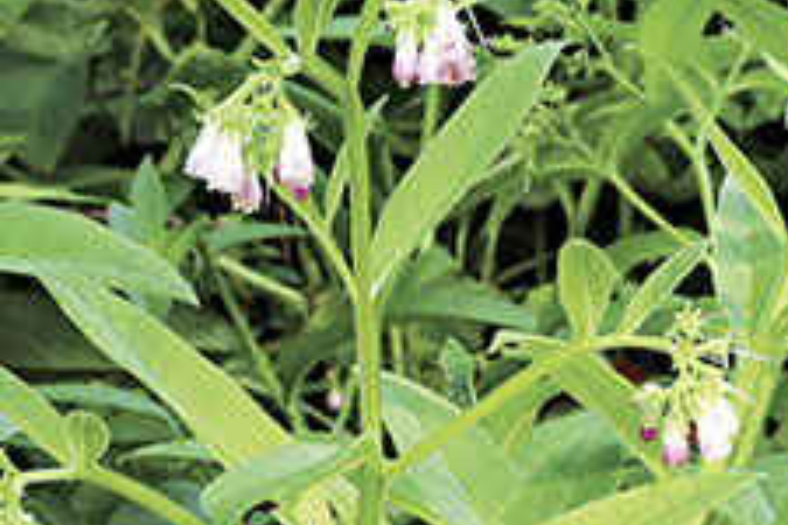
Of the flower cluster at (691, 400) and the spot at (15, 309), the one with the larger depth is the spot at (15, 309).
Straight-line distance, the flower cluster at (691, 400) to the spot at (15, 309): 66.1cm.
